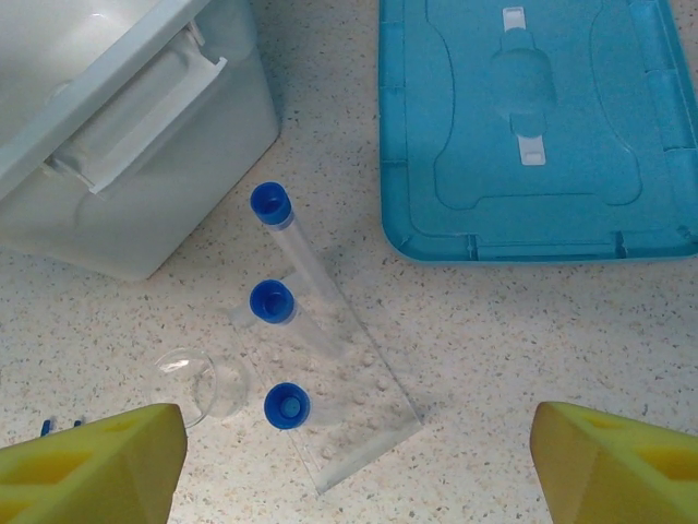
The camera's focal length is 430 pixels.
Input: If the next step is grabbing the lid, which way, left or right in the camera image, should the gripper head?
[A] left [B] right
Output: [B] right
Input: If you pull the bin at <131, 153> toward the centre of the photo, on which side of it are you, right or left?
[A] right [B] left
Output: [A] right
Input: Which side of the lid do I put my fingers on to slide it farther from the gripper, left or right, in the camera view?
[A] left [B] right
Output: [A] left
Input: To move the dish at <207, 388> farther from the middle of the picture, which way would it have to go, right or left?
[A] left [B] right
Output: [A] left
